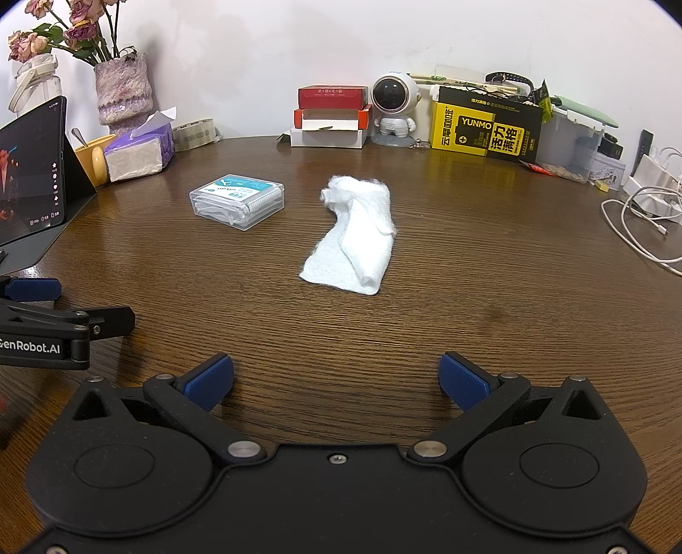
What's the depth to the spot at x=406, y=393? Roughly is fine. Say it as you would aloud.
six inches
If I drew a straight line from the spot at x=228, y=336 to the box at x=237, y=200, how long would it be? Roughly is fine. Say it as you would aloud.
five inches
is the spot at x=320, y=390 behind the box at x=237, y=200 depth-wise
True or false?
false
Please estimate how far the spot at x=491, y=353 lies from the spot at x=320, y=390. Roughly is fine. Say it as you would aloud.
four inches
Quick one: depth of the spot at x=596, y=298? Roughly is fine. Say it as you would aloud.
seven inches
